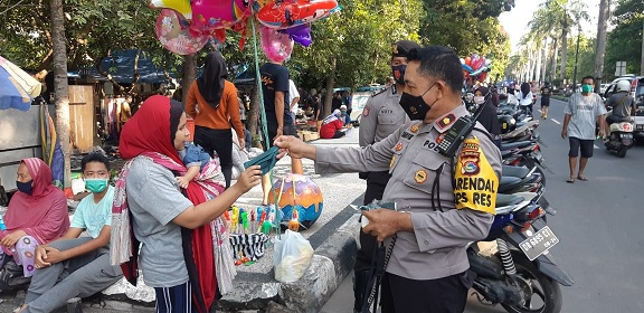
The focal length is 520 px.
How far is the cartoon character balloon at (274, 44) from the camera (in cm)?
448.0
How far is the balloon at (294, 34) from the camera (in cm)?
439.5
